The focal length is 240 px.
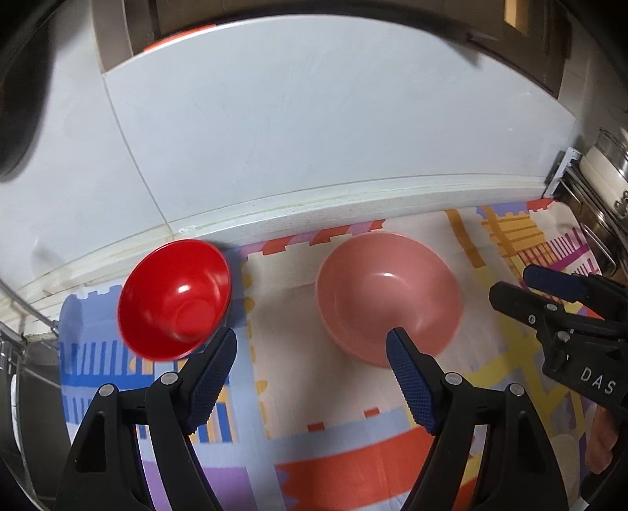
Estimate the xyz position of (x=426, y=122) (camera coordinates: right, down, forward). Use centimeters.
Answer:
(12.6, -15.8, 20.7)

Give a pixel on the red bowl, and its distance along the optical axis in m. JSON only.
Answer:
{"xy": [175, 299], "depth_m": 0.220}

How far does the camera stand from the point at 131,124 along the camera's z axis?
136mm

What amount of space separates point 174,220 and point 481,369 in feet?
1.19

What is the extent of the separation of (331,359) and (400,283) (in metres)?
0.10

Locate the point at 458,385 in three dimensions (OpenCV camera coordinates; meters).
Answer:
(0.051, 0.041, 0.065)

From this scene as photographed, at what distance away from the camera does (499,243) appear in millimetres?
276

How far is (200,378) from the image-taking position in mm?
72

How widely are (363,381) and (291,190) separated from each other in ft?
0.66

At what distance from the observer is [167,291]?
8.55 inches

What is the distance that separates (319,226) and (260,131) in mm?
128

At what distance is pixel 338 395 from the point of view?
18.6 centimetres

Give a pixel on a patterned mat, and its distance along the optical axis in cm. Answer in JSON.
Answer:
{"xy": [314, 440], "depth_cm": 16.3}

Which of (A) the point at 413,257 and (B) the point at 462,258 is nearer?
(A) the point at 413,257

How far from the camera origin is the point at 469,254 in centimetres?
26.6

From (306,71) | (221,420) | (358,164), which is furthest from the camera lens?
(358,164)

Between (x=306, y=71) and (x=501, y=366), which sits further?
(x=501, y=366)

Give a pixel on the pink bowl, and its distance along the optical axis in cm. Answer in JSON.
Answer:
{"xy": [389, 299], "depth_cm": 22.2}

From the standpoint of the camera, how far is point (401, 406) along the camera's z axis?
0.18 m

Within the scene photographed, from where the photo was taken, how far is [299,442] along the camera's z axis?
163 millimetres
